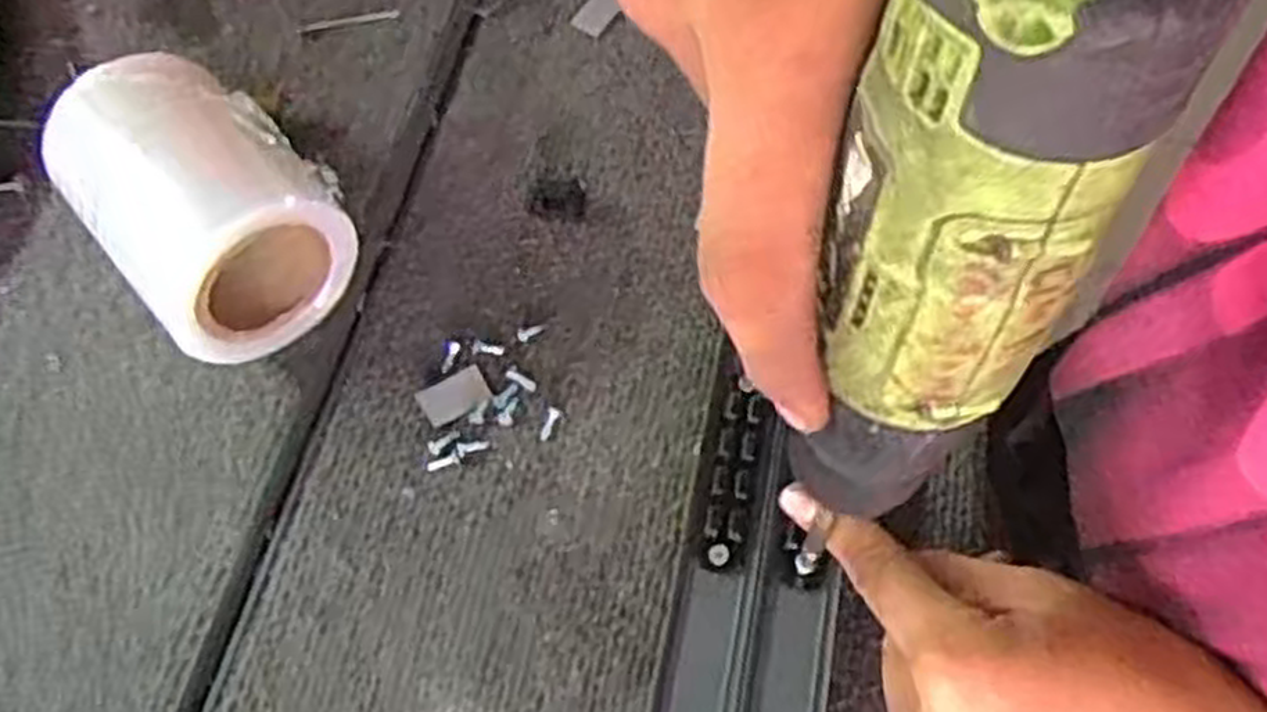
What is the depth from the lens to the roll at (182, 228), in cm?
43.5
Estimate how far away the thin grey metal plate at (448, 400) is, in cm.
43.7
